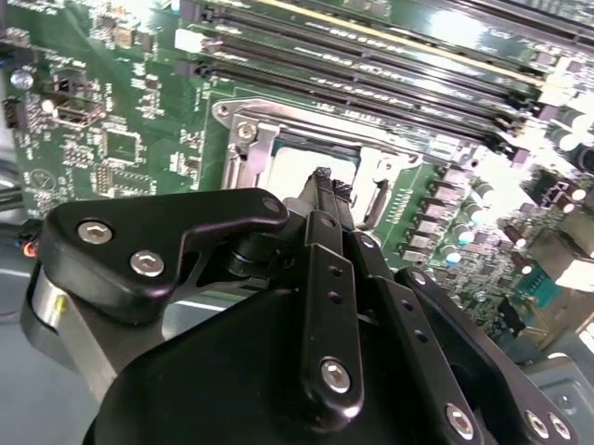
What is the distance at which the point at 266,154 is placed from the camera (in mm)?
173

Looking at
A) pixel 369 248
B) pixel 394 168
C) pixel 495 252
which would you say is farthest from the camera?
pixel 495 252

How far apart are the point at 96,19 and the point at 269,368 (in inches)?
6.14

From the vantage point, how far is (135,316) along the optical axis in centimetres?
6.9

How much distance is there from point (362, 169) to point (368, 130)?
1.8 cm

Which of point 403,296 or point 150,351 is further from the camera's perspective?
point 403,296

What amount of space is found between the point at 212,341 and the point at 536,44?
0.569 feet

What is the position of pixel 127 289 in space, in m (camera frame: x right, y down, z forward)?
(-0.030, 0.012, 0.065)

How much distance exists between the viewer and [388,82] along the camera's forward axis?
0.16 metres

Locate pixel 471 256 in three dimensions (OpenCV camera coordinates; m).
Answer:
(0.104, 0.021, 0.217)

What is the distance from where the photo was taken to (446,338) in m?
0.10

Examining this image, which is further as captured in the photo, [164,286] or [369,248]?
[369,248]

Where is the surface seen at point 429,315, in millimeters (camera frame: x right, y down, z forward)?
(39, 28, 107)

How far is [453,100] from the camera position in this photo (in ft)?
0.54

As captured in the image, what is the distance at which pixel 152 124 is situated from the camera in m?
0.17

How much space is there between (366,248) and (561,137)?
0.402 feet

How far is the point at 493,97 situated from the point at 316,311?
0.462 ft

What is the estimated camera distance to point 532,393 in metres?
0.09

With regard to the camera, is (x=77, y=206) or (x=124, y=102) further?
(x=124, y=102)

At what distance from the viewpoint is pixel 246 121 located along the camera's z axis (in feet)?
0.55

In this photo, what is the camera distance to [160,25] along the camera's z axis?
14.9 centimetres

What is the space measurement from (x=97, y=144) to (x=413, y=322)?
0.541 ft

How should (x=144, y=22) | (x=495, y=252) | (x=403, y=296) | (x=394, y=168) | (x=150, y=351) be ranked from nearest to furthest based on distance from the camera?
(x=150, y=351)
(x=403, y=296)
(x=144, y=22)
(x=394, y=168)
(x=495, y=252)
